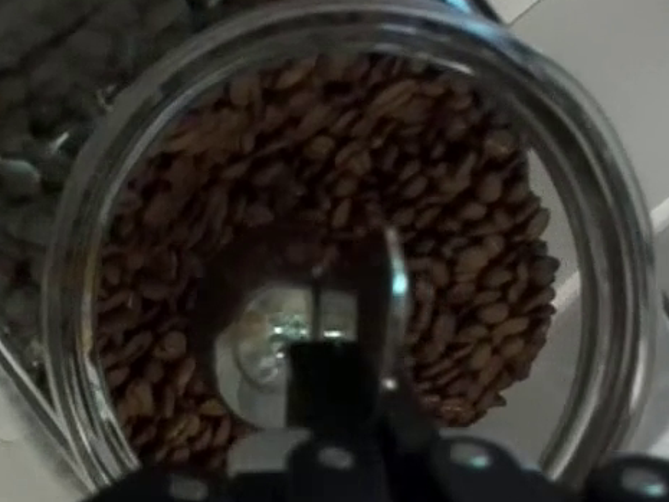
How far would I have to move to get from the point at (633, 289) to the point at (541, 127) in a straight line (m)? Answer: Somewhere around 0.038 m.
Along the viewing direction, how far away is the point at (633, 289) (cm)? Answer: Maybe 22.9 cm.
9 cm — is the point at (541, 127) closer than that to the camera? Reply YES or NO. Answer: NO
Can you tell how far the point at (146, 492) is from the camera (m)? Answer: Roughly 0.116 m from the viewpoint.
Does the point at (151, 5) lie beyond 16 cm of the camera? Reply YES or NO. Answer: YES
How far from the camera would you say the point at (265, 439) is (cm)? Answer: Roughly 14.5 cm from the viewpoint.
